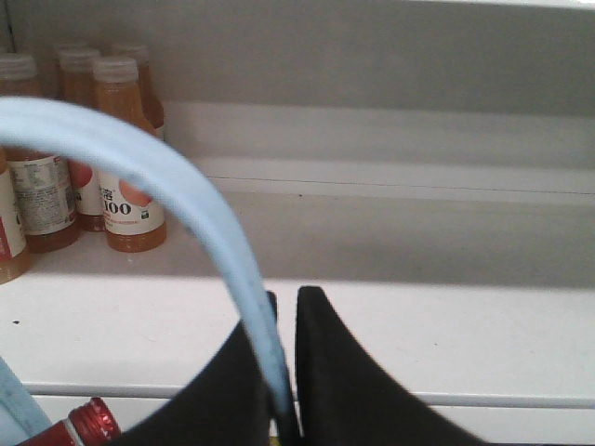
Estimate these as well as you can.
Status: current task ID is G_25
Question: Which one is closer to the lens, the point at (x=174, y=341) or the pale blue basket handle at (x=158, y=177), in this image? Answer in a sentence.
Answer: The pale blue basket handle at (x=158, y=177) is closest.

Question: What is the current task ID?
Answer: The current task ID is G_25.

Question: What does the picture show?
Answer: A mostly empty white shelf with a group of bottles on the left, seen past a pale blue curved handle and dark gripper fingers.

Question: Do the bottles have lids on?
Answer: Yes, they do.

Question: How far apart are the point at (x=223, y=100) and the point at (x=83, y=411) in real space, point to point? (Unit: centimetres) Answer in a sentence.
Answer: My estimate is 45.2 cm.

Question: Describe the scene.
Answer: Several orange-brown bottles with pale lids stand at the left of a mostly empty white shelf. A pale blue curved handle crosses the foreground, with dark gripper fingers behind it. Part of a red object shows at the lower left.

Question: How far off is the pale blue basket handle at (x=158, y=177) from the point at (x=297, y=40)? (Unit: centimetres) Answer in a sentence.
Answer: It comes to 53.2 cm.

